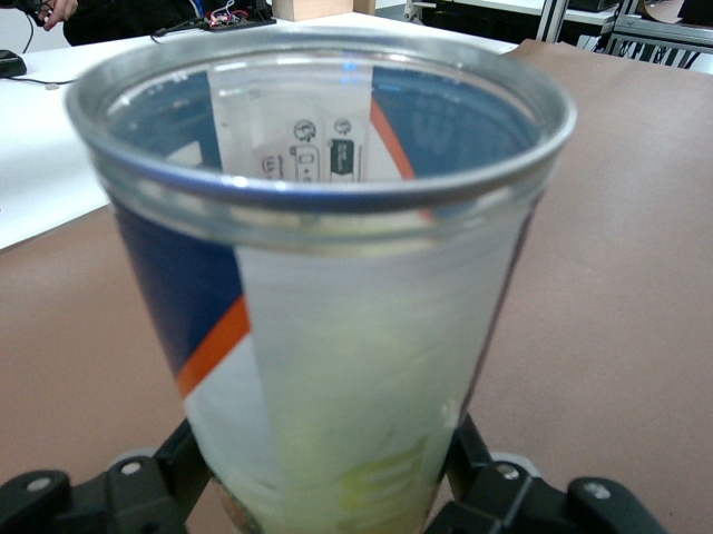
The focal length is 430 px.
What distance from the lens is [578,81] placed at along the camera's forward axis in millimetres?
836

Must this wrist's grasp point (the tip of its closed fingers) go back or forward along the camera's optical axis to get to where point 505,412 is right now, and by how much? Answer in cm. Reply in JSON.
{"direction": "forward", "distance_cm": 9.8}

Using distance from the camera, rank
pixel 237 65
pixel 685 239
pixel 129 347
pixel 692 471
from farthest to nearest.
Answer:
pixel 685 239 > pixel 129 347 > pixel 692 471 > pixel 237 65

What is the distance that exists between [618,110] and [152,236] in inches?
32.49

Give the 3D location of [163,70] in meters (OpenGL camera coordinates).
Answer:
(-0.057, 0.058, -0.124)

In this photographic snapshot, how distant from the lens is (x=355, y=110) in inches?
5.87

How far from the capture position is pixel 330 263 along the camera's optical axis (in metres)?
0.08

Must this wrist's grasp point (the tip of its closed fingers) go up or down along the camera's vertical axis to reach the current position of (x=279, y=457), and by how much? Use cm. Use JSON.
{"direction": "up", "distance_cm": 1.9}

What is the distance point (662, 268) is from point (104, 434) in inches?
17.53

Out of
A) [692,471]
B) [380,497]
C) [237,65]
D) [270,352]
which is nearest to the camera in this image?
[270,352]

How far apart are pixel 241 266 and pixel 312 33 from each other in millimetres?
103

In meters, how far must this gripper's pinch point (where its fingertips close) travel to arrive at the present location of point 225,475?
0.06

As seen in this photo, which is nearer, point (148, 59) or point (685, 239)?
point (148, 59)

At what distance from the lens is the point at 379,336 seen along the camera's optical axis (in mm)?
85

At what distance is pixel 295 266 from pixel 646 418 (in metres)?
0.28

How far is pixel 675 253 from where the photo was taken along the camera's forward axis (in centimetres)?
40.0

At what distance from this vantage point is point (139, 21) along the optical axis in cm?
105.4

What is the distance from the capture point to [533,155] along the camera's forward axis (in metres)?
0.12

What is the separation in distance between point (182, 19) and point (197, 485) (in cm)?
127.3

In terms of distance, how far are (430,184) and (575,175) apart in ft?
1.67

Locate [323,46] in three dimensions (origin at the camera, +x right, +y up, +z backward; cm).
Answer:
(-1.2, 7.5, -14.2)

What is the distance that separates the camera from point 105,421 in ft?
0.80

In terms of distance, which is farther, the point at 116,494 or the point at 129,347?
the point at 129,347

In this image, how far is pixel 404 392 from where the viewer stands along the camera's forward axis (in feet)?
0.31

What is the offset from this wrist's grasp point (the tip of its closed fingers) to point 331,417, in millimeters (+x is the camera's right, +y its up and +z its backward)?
(4, 31, 72)

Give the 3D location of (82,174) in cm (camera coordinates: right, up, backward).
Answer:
(-30.9, 10.9, -47.8)

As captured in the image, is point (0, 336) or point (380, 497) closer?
point (380, 497)
